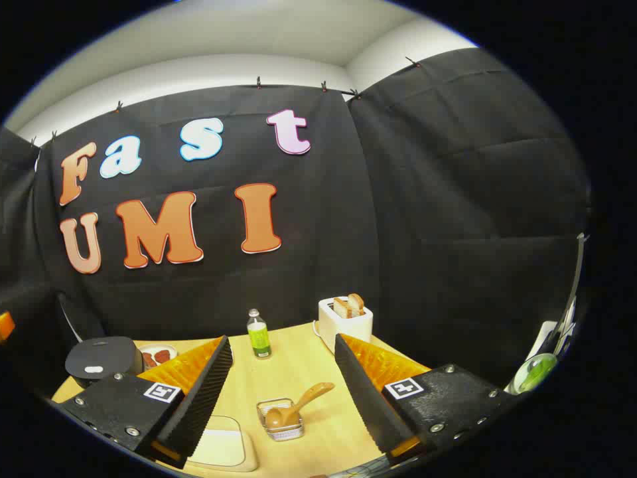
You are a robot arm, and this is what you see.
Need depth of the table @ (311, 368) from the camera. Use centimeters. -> Around 51.0 centimeters.
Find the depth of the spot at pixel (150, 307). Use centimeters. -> Around 62.7 centimeters.
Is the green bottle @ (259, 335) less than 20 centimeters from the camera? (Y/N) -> N.
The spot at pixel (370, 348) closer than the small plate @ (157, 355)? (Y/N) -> Y.
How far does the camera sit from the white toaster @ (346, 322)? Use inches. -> Around 20.7 inches.
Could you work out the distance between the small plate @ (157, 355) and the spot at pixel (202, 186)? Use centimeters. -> Around 77.1 centimeters.
